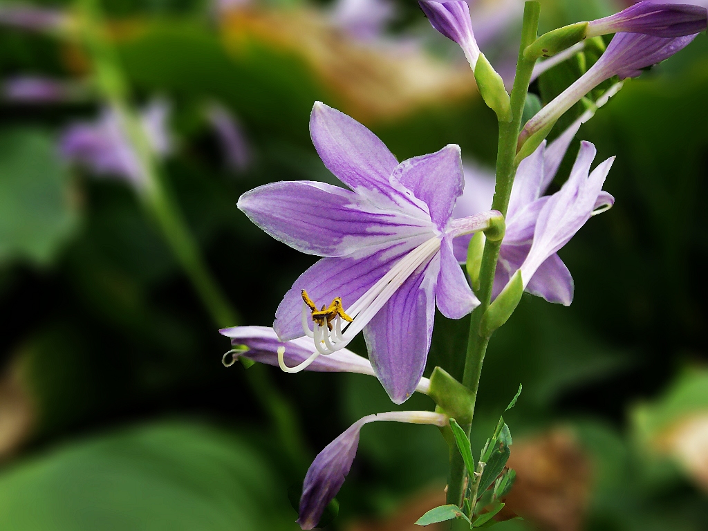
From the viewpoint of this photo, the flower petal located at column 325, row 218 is 19 centimetres away.
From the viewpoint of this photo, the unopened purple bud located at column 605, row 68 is 18 centimetres away.
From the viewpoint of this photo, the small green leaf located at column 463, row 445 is 17 centimetres away.
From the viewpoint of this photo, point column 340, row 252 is 19 centimetres away.
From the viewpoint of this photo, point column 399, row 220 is 19 centimetres away.
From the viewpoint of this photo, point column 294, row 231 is 19 centimetres away.
